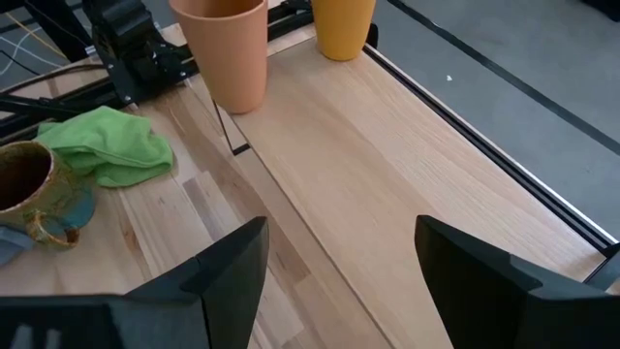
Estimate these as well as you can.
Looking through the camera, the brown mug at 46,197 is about 37.7 centimeters away.
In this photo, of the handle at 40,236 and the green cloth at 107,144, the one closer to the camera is the handle.
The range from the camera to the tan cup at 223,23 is 26.4 centimeters.
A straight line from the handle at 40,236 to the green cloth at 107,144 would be 17.8 centimeters long.
